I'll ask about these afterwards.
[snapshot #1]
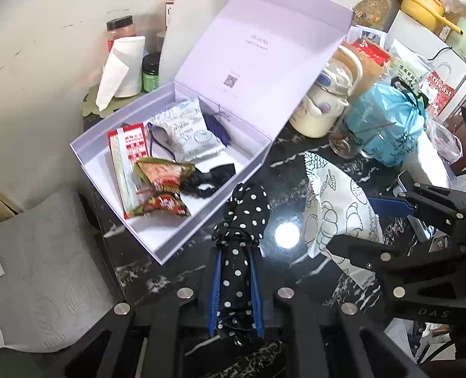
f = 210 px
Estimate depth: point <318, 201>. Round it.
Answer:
~0.14 metres.
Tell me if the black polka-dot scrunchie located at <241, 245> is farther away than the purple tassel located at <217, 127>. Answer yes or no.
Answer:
No.
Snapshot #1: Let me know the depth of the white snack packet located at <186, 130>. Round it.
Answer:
~0.34 metres.
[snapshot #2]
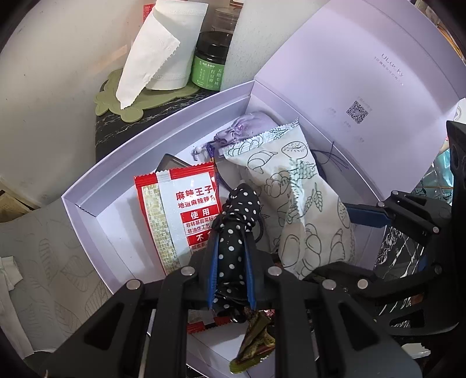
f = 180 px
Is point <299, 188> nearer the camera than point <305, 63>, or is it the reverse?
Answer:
Point <299, 188>.
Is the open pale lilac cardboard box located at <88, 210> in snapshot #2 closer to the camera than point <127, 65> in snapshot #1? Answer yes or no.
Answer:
Yes.
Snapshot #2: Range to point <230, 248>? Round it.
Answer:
~0.11 metres.
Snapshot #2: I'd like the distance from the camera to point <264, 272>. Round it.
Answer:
~0.08 metres.
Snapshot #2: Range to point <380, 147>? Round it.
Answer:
~0.15 metres.
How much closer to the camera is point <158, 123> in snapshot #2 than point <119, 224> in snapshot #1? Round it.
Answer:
0.15 metres.
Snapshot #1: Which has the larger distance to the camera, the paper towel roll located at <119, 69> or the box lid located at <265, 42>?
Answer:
The paper towel roll.
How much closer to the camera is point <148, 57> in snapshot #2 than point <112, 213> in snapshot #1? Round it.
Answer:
0.15 metres.
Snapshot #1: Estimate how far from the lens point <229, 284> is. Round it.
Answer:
~0.10 metres.
